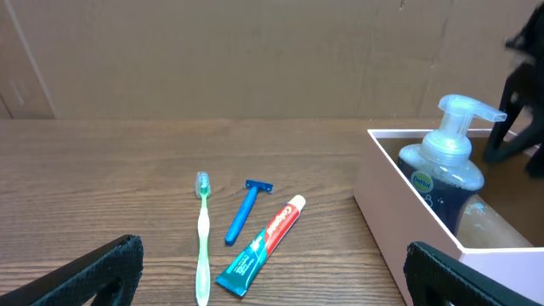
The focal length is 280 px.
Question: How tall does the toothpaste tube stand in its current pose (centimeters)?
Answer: 2.0

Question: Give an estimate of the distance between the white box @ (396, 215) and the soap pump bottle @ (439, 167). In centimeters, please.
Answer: 6.0

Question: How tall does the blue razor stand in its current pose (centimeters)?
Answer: 1.5

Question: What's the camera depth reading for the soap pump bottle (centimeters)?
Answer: 25.6

